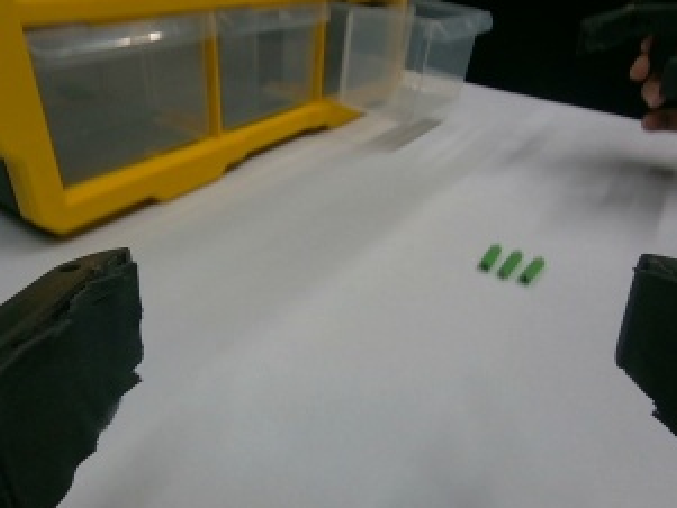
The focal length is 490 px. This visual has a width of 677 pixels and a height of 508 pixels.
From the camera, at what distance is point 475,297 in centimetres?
25.8

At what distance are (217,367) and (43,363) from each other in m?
0.144

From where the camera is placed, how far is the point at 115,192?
0.911 feet

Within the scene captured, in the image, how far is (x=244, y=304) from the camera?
0.237m

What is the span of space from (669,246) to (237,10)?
32.0 centimetres

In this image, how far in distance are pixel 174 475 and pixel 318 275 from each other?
12.6 centimetres

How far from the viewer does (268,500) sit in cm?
15.8

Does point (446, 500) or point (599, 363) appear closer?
point (446, 500)

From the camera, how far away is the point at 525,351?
226mm

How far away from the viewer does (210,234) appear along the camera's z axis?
287mm

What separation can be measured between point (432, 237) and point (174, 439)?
0.631 ft

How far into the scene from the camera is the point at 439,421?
19.0cm

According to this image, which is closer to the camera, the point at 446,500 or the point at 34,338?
the point at 34,338

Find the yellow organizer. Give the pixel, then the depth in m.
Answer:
(160, 95), 0.296 m

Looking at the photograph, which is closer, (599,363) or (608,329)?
(599,363)

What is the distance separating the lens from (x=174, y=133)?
316 mm

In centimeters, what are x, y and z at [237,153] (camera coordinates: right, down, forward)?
(-7.4, -7.3, 35.3)

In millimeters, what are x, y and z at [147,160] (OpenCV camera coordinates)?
(-120, -58, 303)
